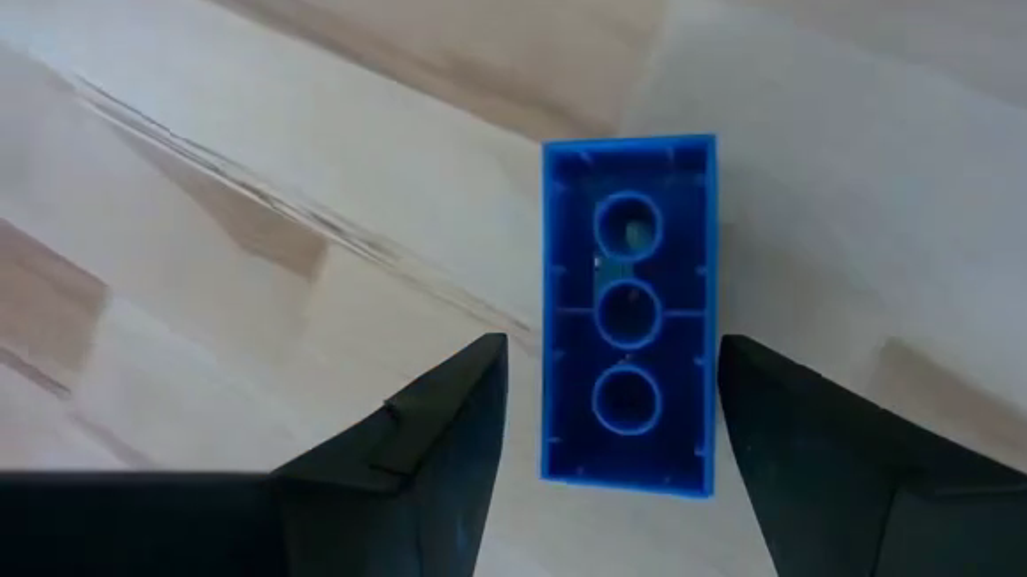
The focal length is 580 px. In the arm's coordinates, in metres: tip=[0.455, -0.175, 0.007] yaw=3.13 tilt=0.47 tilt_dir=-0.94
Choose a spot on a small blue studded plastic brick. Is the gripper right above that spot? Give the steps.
Small blue studded plastic brick: pixel (631, 333)
Where the gripper would land: (623, 364)
Offset right in the picture: about 0.003 m
Offset up in the picture: about 0.007 m
Picture right, in the arm's axes = (cos(yaw), sin(yaw)) = (cos(3.13), sin(3.13)) = (-1.000, 0.012)
Picture up, in the arm's axes = (-sin(yaw), cos(yaw)) = (-0.012, -1.000)
Move = offset right * picture right + offset up * picture up = 0.003 * (-1.000, 0.012) + 0.007 * (-0.012, -1.000) = (-0.003, -0.007) m
Target = tip + move = (0.455, -0.175) + (-0.003, -0.007) = (0.452, -0.182) m
Distance to move = sqrt((-0.003)^2 + (-0.007)^2) = 0.008 m
Lined up (within 0.02 m)? 0.008 < 0.02, so yes
